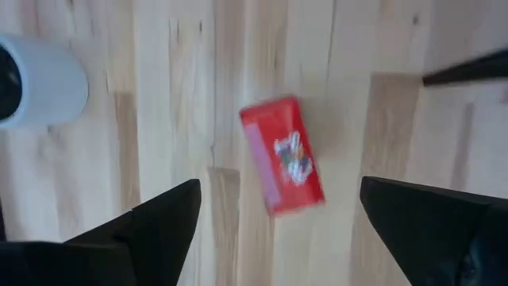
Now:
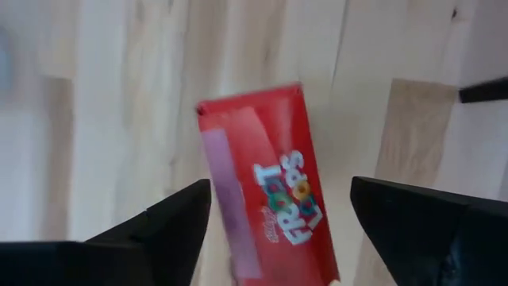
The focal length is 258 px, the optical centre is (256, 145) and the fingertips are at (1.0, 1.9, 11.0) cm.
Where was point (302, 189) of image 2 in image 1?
[300, 151]
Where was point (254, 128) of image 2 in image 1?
[273, 122]
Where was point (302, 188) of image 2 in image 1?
[300, 151]
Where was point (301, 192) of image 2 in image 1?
[300, 153]
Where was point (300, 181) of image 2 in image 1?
[299, 147]
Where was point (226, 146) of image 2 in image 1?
[259, 133]
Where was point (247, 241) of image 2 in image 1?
[272, 184]
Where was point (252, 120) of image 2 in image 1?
[271, 118]
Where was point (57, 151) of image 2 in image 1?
[126, 147]
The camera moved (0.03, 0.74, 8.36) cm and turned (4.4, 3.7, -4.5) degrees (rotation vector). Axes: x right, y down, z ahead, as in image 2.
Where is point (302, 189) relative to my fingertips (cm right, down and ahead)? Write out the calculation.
Match in image 1: (300, 151)
Lens distortion: small
Without the rotation = (300, 151) rotated by (-4.4, -3.7, 4.5) degrees = (282, 174)
Disparity in x = 282 - 302 = -20 px
Pixels from centre = 282 - 256 = 26 px
Depth = (focal length · move right - pixels from centre · move ahead) / disparity = (258 · 0.03 - 26 · 8.36) / (-20) = (7.74 - 217.36) / (-20) = -209.62 / (-20) = 10.5 cm
Right of the camera = (x - centre x) · depth / focal length = (302 - 256) · 10.5 / 258 = 1.9 cm
Down from the camera = (y - centre y) · depth / focal length = (189 - 145) · 10.5 / 258 = 1.8 cm
From the fingertips = (right, down, depth) - fingertips = (1.9, 1.8, 10.5) - (1.0, 1.9, 11.0) = (0.9, -0.1, -0.5) cm
Is that point where the fingertips would close? yes
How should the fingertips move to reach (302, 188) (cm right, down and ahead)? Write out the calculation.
Match in image 1: (300, 151)
Lens distortion: small, but the parallax is too slight for a reliable depth
Estimated depth ≈ 10.5 cm
Right of the camera = (x - centre x) · depth / focal length = (302 - 256) · 10.5 / 258 = 1.9 cm
Down from the camera = (y - centre y) · depth / focal length = (188 - 145) · 10.5 / 258 = 1.8 cm
From the fingertips = (right, down, depth) - fingertips = (1.9, 1.8, 10.5) - (1.0, 1.9, 11.0) = (0.9, -0.1, -0.5) cm
Is that point where the fingertips would close? yes
